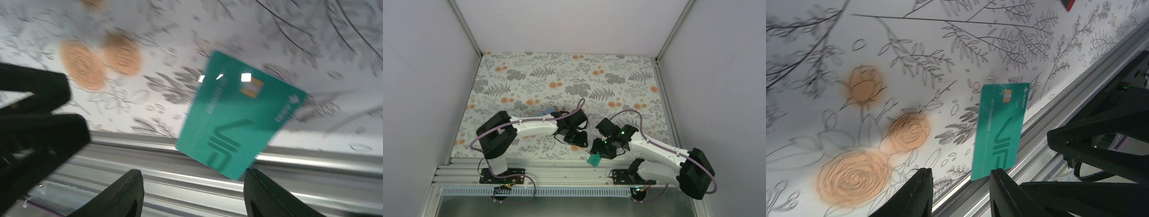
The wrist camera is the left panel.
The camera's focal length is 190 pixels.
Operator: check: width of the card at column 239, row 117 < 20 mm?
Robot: No
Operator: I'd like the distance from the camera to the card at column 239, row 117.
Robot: 4.6 in
